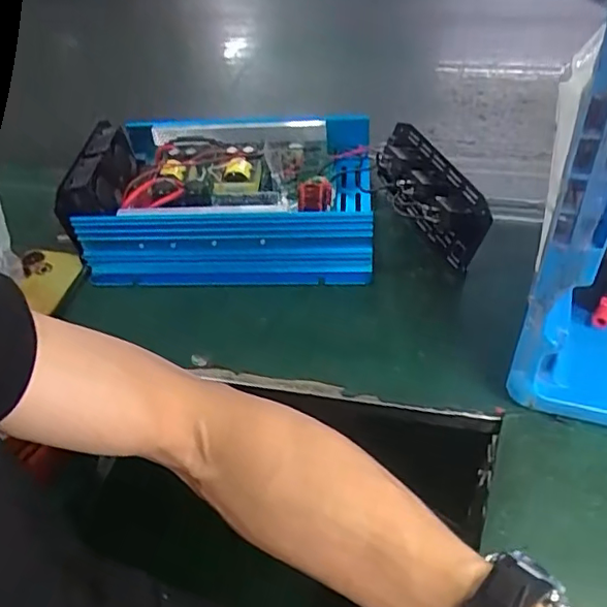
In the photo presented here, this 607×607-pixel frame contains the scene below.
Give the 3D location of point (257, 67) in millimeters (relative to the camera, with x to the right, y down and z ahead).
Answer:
(-111, -571, 1436)

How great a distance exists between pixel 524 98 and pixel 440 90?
156 mm

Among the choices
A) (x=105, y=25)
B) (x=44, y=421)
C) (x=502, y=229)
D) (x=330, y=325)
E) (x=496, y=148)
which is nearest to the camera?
(x=44, y=421)

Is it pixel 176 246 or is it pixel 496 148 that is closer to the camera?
pixel 176 246

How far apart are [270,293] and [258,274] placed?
0.078 feet

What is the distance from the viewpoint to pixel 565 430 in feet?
1.475

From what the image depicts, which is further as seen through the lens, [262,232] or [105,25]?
[105,25]

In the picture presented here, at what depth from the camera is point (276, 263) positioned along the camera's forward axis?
59.0 cm

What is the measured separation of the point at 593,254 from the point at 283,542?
0.256m

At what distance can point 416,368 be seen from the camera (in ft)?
1.626

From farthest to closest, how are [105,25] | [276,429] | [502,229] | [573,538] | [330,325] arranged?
[105,25], [502,229], [330,325], [573,538], [276,429]

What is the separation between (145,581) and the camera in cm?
48.7

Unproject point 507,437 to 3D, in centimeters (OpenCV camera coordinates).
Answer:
(15.2, 9.9, 44.1)

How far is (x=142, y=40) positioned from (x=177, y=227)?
136.6 centimetres

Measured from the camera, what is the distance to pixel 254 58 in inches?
56.68

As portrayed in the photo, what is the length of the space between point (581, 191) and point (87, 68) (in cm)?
181.6

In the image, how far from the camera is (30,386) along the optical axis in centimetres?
30.6

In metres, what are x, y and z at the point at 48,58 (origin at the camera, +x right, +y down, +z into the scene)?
(-0.800, -0.767, 1.855)

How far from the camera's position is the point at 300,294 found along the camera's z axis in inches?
23.13

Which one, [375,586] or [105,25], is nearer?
[375,586]

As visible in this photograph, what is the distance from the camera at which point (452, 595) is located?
299 mm

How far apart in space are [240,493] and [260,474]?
2.3 cm

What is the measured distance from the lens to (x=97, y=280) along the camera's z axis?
0.603 m
